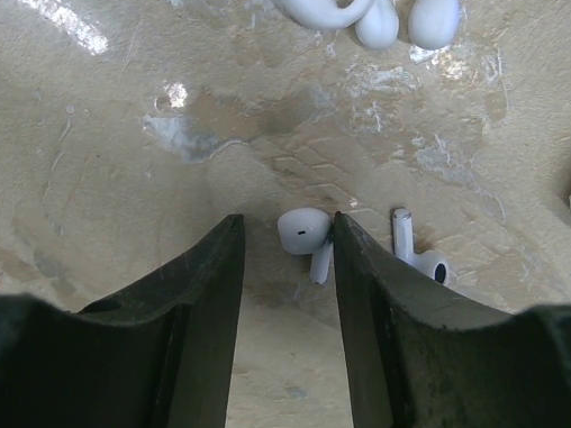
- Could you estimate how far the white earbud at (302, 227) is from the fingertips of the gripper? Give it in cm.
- about 0.6 centimetres
